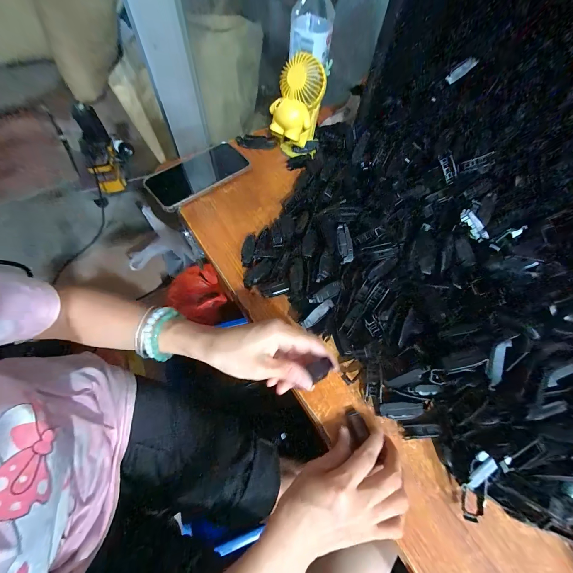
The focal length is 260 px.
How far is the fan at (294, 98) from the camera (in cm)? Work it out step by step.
Edge pixels: (307, 52), (286, 156)
Physical size ≈ 17.2 cm
Size in pixels = √((307 − 286)² + (156 − 52)²) = 106 px
Distance from the camera = focal length × physical size ÷ size in pixels = 260 × 17.2 ÷ 106 = 42.2 cm
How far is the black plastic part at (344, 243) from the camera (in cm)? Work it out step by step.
Edge pixels: (341, 223), (348, 263)
Physical size ≈ 5.1 cm
Size in pixels = √((348 − 341)² + (263 − 223)²) = 41 px
Distance from the camera = focal length × physical size ÷ size in pixels = 260 × 5.1 ÷ 41 = 32.3 cm
